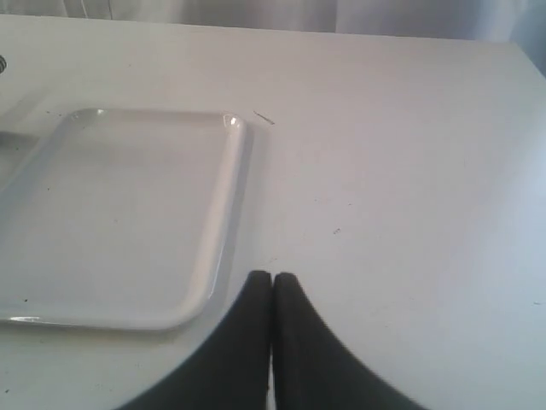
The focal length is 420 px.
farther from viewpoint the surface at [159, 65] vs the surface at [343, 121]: the surface at [159, 65]
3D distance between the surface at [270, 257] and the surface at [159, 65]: 35.2 cm
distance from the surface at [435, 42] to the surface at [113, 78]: 43.3 cm
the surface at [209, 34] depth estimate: 62.3 cm
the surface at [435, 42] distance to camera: 59.0 cm
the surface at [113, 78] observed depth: 51.4 cm
